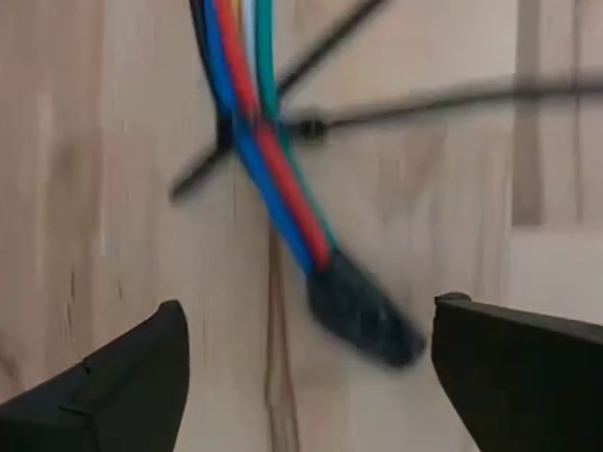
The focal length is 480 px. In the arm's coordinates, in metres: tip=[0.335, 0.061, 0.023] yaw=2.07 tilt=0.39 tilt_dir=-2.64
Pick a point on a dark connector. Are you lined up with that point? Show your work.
Dark connector: pixel (358, 308)
Going straight down, the gripper lands at: (301, 300)
Error right in the picture ≈ 0.016 m
Error up in the picture ≈ -0.002 m
Picture right, in the arm's axes = (cos(yaw), sin(yaw)) = (cos(2.07), sin(2.07)) = (-0.479, 0.878)
Picture up, in the arm's axes = (-sin(yaw), cos(yaw)) = (-0.878, -0.479)
Move = error right * picture right + error up * picture up = 0.016 * (-0.479, 0.878) + (-0.002) * (-0.878, -0.479) = (-0.006, 0.015) m
Goal = tip + move = (0.335, 0.061) + (-0.006, 0.015) = (0.329, 0.076) m
Length of the move = sqrt((-0.006)^2 + 0.015^2) = 0.016 m
Lined up (within 0.02 m)? 0.016 < 0.02, so yes
